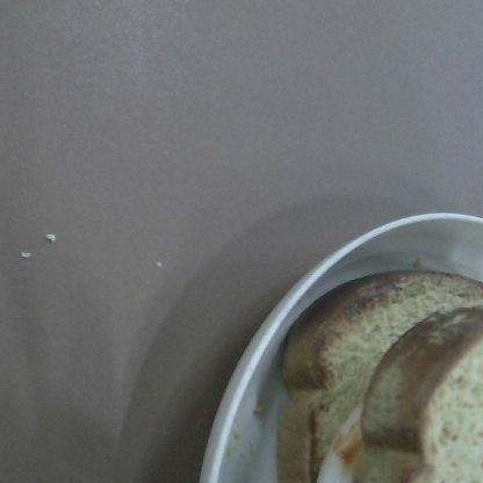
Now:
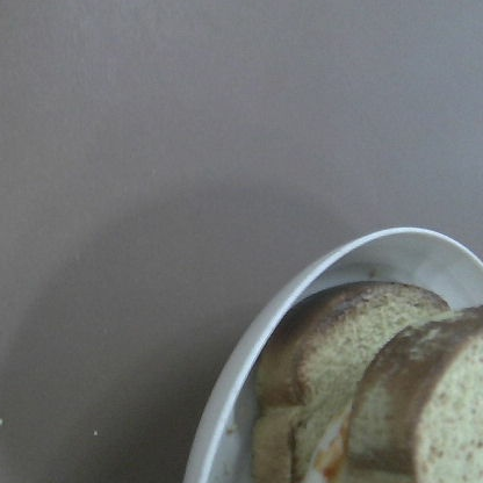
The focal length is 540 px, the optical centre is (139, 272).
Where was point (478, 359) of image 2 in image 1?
moved
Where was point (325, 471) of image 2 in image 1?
moved
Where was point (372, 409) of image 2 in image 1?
moved
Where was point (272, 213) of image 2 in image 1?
[343, 92]
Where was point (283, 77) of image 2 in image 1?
out of view
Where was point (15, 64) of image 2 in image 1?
out of view
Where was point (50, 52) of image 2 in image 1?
out of view
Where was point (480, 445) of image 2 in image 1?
moved
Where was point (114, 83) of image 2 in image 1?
out of view
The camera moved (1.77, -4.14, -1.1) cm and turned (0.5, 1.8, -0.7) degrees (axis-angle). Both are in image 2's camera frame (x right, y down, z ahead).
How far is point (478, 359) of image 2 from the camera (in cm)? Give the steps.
Match in image 1: it moved, so can't triangulate
Estimated depth ≈ 13.6 cm
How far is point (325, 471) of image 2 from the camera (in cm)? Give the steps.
Match in image 1: it moved, so can't triangulate
Estimated depth ≈ 14.6 cm
